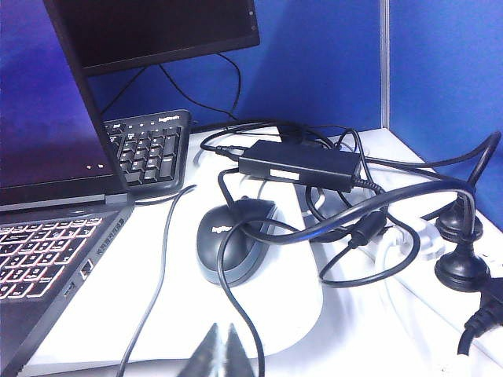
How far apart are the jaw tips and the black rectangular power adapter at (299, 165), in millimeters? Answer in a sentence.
Measured at the fingertips, my distance to the black rectangular power adapter at (299, 165) is 316 mm.
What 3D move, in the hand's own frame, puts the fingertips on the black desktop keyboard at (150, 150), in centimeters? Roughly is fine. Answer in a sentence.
In the gripper frame, the offset from the fingertips to the black desktop keyboard at (150, 150) is 14 cm to the left, 12 cm down and 36 cm forward.
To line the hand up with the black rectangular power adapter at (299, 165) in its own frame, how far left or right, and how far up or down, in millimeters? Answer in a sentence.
To line the gripper up with the black rectangular power adapter at (299, 165) in its own frame, it should move 51 mm to the right and 106 mm down.
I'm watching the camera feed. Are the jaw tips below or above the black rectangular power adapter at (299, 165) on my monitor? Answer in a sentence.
The jaw tips appear below the black rectangular power adapter at (299, 165) in the picture.
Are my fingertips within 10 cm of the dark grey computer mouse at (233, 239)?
Nope.
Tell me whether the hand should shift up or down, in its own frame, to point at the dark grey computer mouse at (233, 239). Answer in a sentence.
In the gripper frame, the vertical direction toward the dark grey computer mouse at (233, 239) is down.
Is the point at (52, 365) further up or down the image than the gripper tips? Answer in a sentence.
In the image, the point at (52, 365) appears further down.
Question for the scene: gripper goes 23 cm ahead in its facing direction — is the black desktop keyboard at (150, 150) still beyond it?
Yep.
